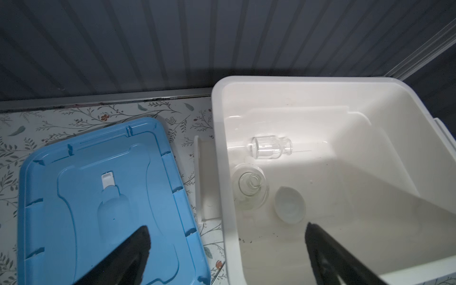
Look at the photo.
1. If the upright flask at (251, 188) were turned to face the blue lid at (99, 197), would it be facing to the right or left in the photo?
left
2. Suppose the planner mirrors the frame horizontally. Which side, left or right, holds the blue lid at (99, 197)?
right
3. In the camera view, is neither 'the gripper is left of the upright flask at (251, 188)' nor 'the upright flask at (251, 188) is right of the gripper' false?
yes
